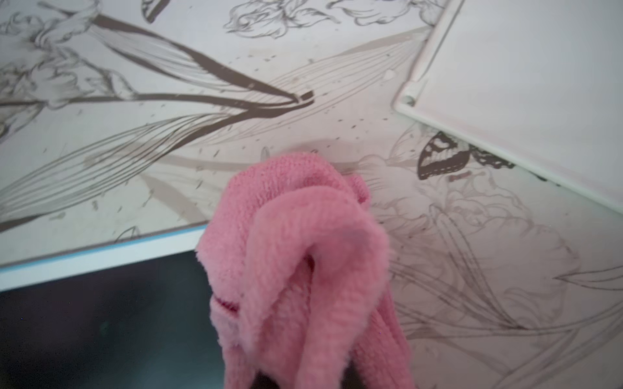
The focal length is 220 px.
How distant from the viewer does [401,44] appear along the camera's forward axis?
0.490ft

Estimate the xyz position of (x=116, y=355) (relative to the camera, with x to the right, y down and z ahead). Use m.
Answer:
(-0.094, 0.076, 0.107)

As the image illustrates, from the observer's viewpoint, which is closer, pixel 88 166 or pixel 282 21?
pixel 88 166

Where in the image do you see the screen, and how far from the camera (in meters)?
(101, 320), 0.112 meters

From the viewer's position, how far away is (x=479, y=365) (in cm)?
9.8

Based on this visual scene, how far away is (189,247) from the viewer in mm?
120

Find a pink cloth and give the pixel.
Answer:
(296, 243)

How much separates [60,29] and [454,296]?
0.326 m

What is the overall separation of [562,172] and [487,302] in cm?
7.9

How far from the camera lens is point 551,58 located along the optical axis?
13.9 centimetres

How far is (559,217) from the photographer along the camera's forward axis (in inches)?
4.45

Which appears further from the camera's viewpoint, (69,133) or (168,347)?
(69,133)

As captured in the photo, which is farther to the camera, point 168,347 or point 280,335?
point 168,347

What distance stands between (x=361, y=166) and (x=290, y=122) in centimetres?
5.1

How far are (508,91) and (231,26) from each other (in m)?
0.192

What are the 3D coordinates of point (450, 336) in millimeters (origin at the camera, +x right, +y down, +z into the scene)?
(67, 63, 102)

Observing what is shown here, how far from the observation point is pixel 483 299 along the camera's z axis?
0.105 m

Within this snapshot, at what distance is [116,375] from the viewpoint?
105mm

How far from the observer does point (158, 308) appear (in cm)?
11.2
